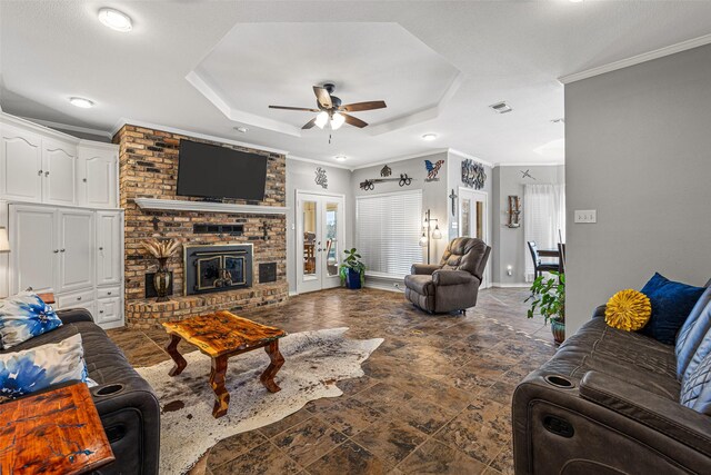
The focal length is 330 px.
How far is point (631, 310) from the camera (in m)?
2.22
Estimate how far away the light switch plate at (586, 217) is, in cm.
300.0
